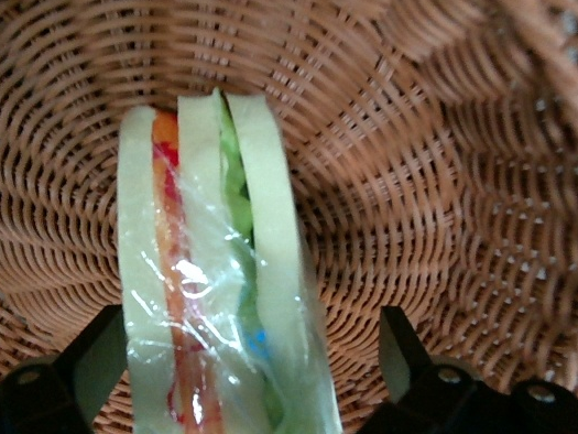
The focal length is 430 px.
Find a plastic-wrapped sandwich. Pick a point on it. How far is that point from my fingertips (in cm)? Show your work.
Where the fingertips would meet: pixel (257, 312), depth ≈ 16.3 cm
Plastic-wrapped sandwich: pixel (215, 270), depth ≈ 11.4 cm
Ahead = object depth - fingertip depth = 11.4 - 16.3 = -4.9 cm
Right of the fingertips ≈ -0.8 cm
Down from the fingertips ≈ -2.7 cm
Total distance = sqrt(ahead^2 + right^2 + down^2) = sqrt((-4.9)^2 + (-0.8)^2 + (-2.7)^2) = 5.7 cm
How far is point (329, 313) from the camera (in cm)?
18.6
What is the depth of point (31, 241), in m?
0.184
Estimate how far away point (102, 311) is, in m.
0.141
